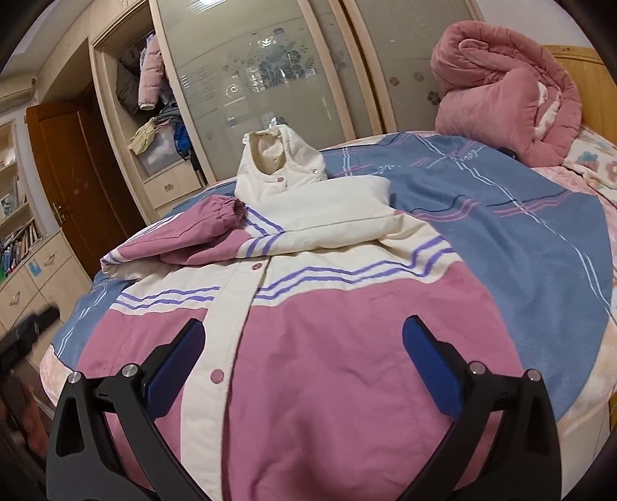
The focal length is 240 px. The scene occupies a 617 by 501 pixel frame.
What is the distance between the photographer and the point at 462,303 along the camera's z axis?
16.2cm

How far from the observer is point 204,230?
0.36 m

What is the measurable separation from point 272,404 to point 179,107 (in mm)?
1382

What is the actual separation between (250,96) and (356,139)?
57.1cm

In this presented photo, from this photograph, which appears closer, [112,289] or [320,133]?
[112,289]

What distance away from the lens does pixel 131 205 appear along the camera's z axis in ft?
6.67

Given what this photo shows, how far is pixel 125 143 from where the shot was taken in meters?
1.12

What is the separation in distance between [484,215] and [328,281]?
241 mm

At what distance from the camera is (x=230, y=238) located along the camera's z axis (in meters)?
0.36

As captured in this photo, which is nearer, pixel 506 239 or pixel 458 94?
pixel 506 239

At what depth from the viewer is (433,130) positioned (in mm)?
1012

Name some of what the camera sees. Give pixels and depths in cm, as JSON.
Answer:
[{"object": "folded sleeve", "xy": [193, 235], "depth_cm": 36.1}, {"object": "cream snap placket", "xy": [228, 332], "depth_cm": 22.3}, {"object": "hood", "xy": [276, 158], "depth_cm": 64.2}]

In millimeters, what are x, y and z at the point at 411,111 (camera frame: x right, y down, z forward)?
(540, -713, 973)

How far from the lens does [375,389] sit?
0.14m

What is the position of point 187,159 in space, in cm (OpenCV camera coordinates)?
(-69.0, -54.4, 120.3)

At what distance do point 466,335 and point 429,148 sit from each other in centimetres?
72.8

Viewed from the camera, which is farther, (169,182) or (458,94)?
(169,182)

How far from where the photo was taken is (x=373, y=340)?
0.17 m
